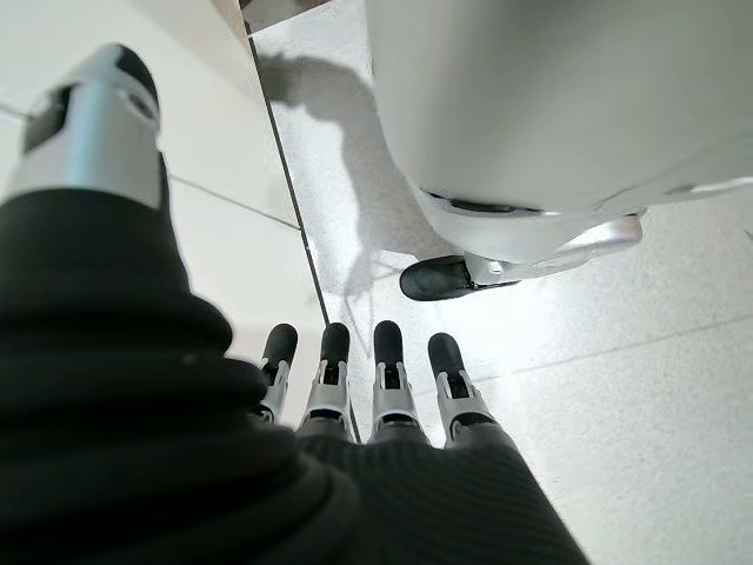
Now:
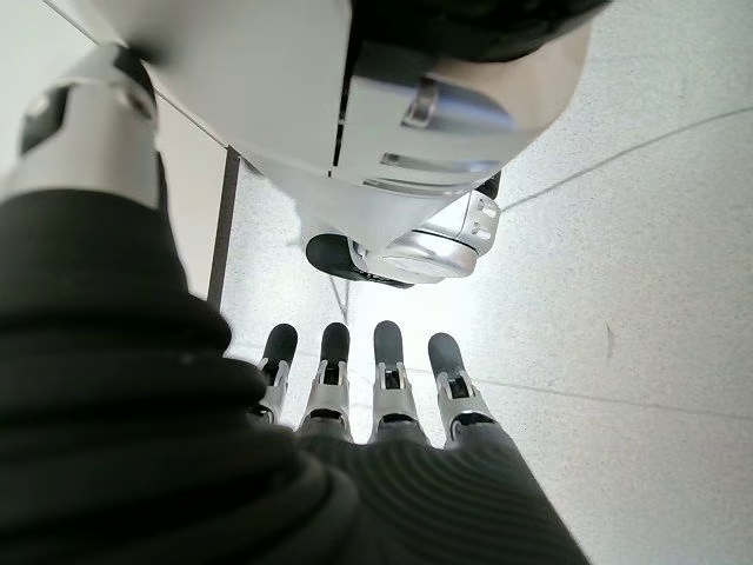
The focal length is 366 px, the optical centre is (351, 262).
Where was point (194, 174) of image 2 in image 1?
[291, 263]
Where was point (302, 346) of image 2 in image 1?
hidden
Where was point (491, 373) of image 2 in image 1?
[647, 331]
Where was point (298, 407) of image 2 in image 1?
hidden
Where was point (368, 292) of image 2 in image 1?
[480, 302]
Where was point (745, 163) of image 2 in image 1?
out of view
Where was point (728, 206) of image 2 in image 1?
out of view
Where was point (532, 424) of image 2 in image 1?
[716, 365]
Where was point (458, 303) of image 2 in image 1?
[577, 275]
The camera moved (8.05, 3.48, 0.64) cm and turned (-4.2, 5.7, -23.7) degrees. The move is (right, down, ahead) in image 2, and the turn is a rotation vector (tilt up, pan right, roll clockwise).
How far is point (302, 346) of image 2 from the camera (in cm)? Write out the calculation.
Same point in image 1: hidden, so can't triangulate
Depth ≈ 57.4 cm
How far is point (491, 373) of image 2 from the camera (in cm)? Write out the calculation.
Same point in image 1: (647, 331)
Lens distortion: too large to triangulate
Depth ≈ 56.8 cm
